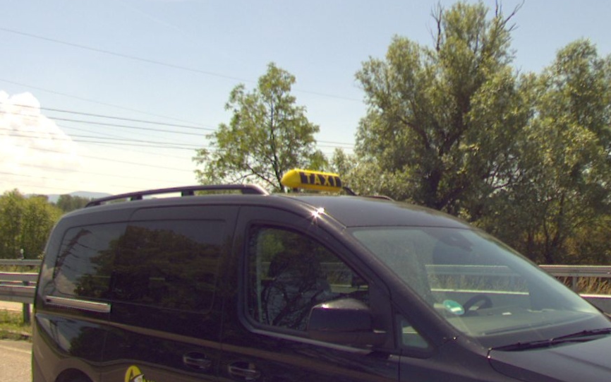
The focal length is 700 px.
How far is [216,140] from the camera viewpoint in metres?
38.0

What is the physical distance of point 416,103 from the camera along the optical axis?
1326 inches

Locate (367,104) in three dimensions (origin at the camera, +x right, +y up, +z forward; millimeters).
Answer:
(3082, 4160, 35324)

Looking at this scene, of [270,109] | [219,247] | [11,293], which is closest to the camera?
[11,293]

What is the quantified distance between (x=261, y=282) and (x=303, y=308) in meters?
0.45

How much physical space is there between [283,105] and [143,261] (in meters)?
37.6

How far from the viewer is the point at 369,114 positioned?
39498mm

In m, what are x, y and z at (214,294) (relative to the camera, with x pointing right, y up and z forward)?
(-0.75, -0.82, 5.76)

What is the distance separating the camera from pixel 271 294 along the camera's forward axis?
539 centimetres

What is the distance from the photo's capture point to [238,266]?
563 centimetres

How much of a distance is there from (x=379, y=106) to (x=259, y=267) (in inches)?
1281

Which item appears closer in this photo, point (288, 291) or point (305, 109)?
point (288, 291)

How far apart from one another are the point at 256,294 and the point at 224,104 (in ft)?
122

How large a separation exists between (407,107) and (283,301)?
28951 mm

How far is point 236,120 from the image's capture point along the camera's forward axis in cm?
4052

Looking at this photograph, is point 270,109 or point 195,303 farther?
point 270,109

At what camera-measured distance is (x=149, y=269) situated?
5775 millimetres

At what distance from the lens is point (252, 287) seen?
5.66m

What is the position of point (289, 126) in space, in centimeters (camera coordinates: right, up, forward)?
(-99, 382, 4370)

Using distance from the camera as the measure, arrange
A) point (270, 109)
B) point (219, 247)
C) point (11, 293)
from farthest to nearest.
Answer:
point (270, 109)
point (219, 247)
point (11, 293)

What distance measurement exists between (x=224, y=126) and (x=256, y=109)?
493 cm

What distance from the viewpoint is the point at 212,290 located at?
568cm

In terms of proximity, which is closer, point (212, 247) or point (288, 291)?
point (288, 291)
